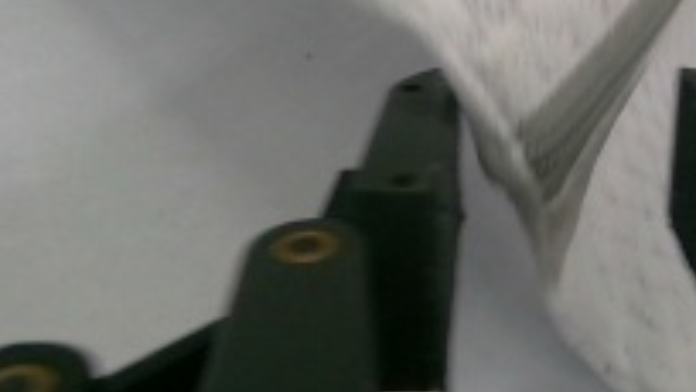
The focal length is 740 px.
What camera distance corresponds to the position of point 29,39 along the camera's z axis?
127 mm

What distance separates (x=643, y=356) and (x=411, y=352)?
0.230 ft

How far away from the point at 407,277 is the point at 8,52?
0.08 metres

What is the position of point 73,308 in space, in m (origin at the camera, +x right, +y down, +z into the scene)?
(-0.039, 0.016, 0.120)

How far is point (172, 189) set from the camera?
12.7 centimetres

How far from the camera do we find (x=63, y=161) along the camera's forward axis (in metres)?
0.12

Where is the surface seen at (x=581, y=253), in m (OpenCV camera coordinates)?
(0.041, 0.010, 0.127)

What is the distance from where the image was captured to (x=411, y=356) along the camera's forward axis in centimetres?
7.7

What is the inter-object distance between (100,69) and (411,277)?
7.6 cm

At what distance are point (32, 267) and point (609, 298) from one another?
0.299 feet

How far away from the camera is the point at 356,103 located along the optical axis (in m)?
0.14

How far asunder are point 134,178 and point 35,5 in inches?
1.29

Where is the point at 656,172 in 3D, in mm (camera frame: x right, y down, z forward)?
(61, -4, 138)

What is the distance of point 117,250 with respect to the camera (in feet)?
0.40

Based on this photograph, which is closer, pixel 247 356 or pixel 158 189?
pixel 247 356

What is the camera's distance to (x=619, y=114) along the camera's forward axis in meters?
0.14

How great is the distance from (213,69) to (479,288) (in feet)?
0.20

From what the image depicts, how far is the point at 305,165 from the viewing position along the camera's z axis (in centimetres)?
13.2

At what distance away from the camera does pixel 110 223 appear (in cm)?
12.4
